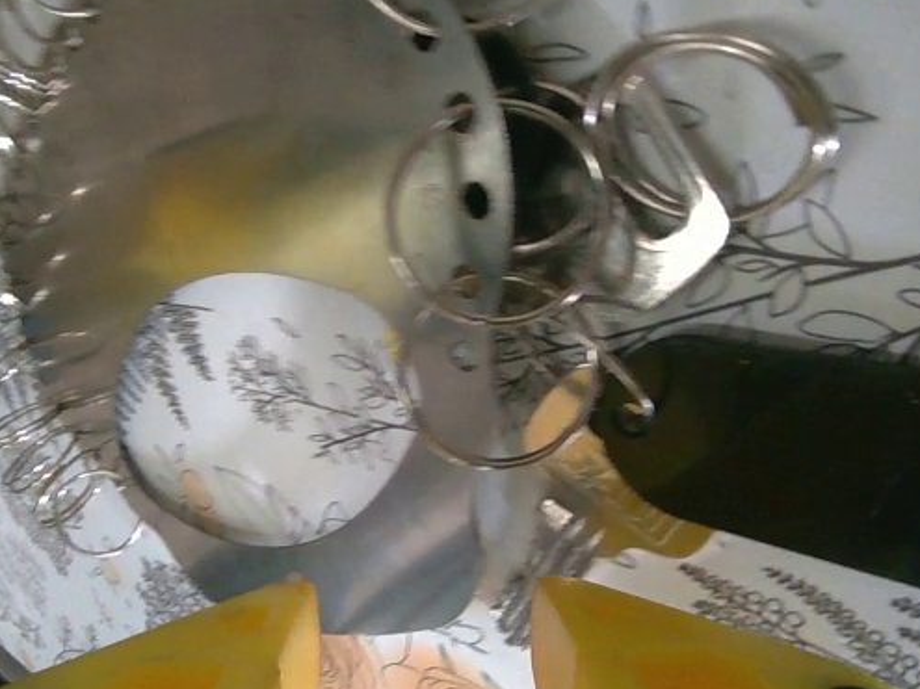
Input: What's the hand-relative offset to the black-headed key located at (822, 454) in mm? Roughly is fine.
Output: To get to the black-headed key located at (822, 454): 39 millimetres right, 31 millimetres up and 9 millimetres back.
